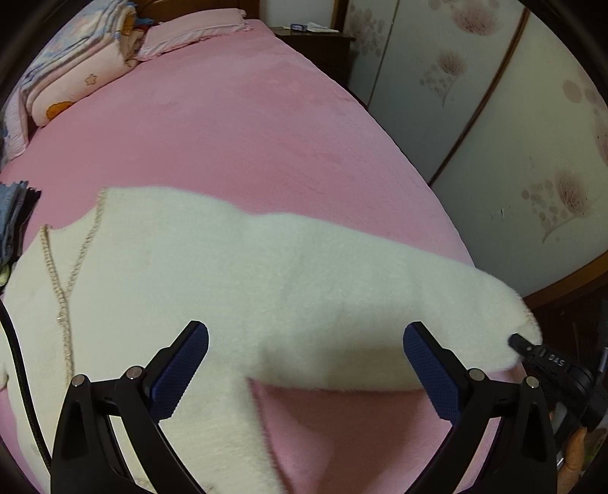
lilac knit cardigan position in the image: Not found.
pixel of the pink bed: x=236, y=125
